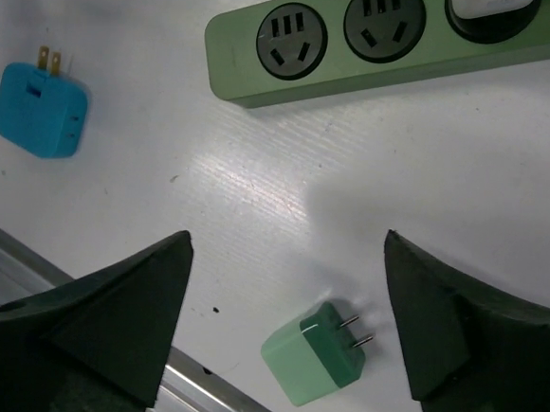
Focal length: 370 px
Query: If you stood behind the camera looking the way it points, which hand would be on the side of the blue plug at (42, 107): right or left?
1) left 2) right
Result: 1
Query: If this photo were printed on thin paper and held up to a light, would the green plug at (314, 356) look to the right or left of the blue plug at (42, 107) when seen from the front?
1) left 2) right
Result: 2
